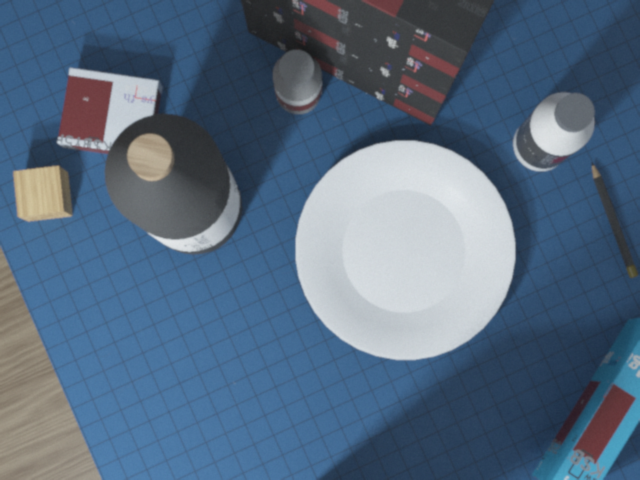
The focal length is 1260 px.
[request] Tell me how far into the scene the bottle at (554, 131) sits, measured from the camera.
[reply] 103.6 cm
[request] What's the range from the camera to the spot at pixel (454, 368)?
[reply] 115.2 cm
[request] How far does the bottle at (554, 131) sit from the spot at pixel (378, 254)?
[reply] 21.1 cm
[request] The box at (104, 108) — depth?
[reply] 114.3 cm
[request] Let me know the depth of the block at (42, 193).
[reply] 112.5 cm
